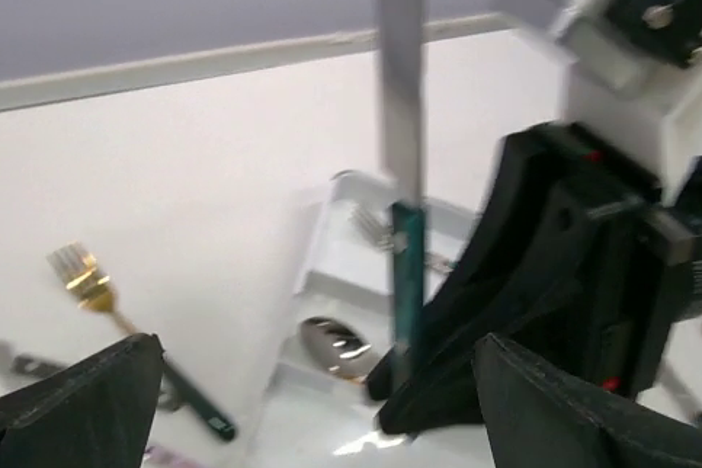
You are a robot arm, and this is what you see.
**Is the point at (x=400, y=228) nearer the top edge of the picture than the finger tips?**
Yep

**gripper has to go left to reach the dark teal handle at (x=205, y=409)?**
Yep

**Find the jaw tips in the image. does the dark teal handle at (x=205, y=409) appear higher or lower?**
Lower

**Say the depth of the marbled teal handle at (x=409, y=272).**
209 mm

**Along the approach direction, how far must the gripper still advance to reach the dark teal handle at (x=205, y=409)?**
99 mm

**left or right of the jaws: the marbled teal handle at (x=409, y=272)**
Right

